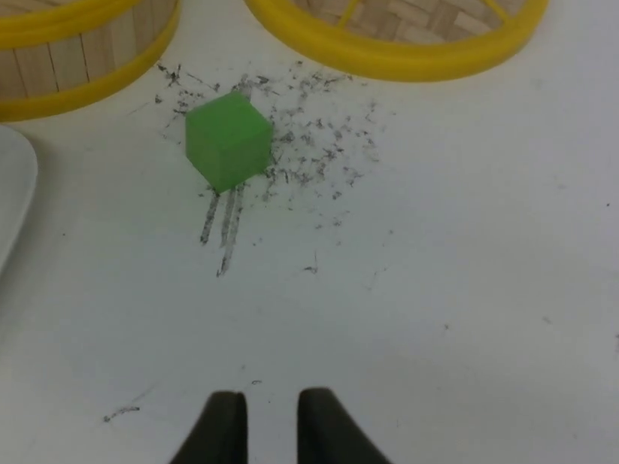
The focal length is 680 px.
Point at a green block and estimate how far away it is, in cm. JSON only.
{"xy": [226, 127], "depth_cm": 35.6}
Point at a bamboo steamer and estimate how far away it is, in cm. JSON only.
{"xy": [8, 50], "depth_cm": 35.7}
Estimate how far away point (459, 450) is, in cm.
30.3
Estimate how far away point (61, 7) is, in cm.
35.3
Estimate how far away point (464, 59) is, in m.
0.424
